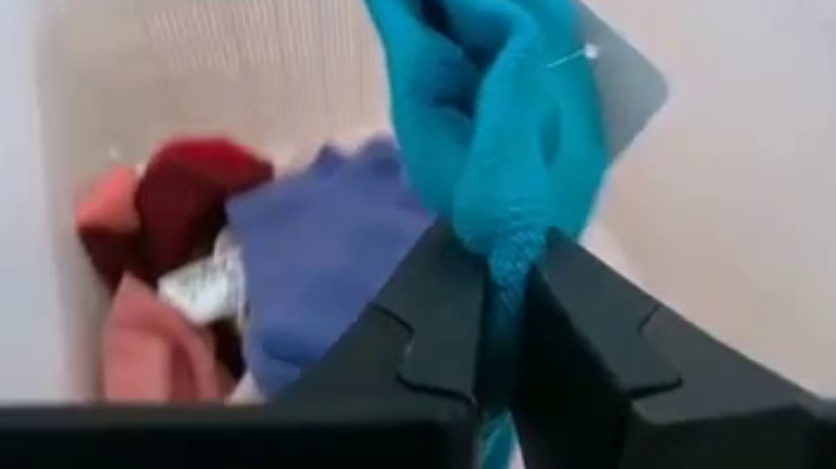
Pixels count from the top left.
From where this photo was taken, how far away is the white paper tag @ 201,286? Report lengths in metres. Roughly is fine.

0.27m from the camera.

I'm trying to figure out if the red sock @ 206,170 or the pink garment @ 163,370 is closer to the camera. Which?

The pink garment is in front.

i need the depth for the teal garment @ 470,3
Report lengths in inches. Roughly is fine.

4in from the camera.

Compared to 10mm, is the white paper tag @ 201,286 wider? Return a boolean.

true

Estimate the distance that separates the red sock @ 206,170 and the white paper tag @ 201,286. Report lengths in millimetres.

Just about 71mm.

